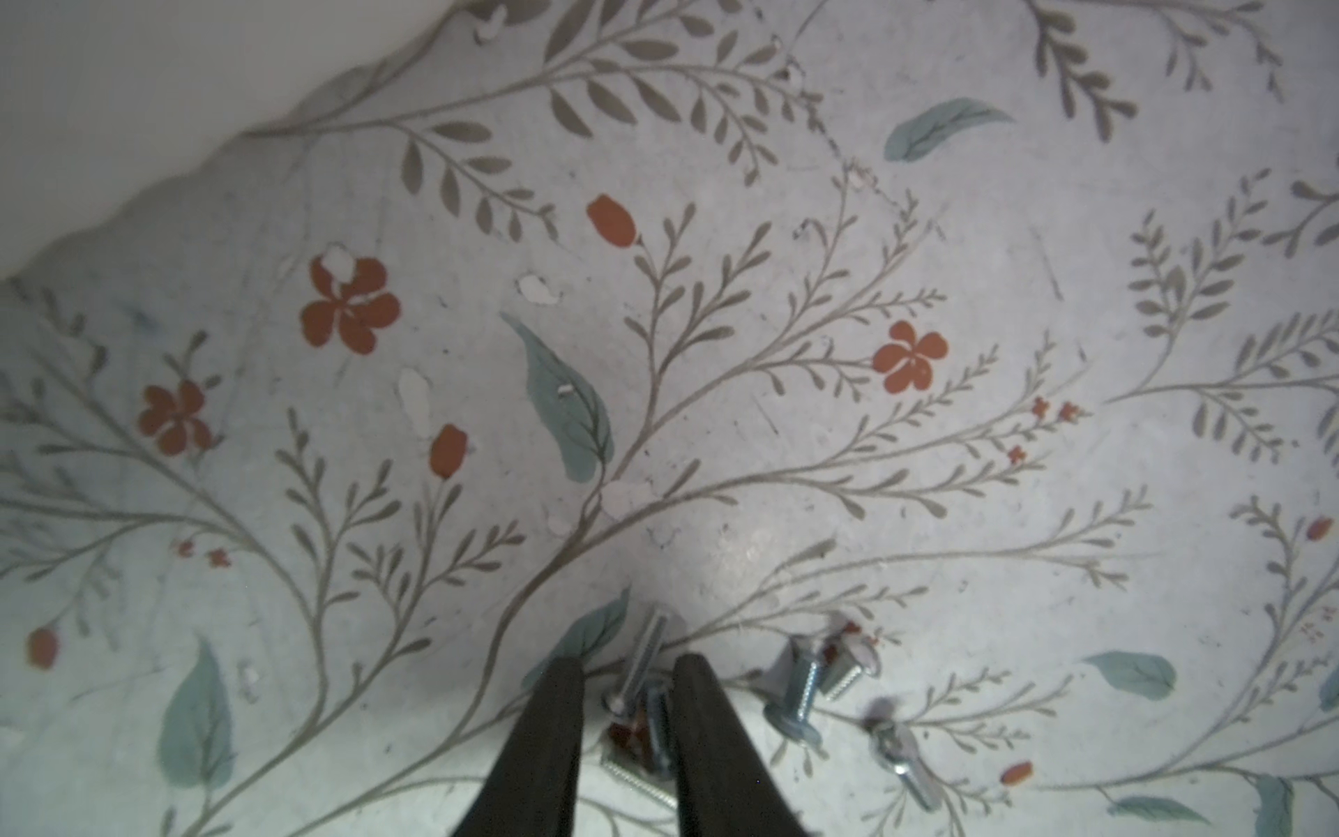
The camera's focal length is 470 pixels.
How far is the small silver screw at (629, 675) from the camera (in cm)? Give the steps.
Actual size ≈ 2.3 cm
Opposite edges: (614, 715), (658, 605)
Apparent size = √((658 - 614)² + (715 - 605)²) = 118 px
Distance = focal length · actual size / apparent size = 470 · 2.3 / 118 = 9.2 cm
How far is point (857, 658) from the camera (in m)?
0.096
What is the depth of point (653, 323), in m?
0.085
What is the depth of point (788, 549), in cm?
9.5
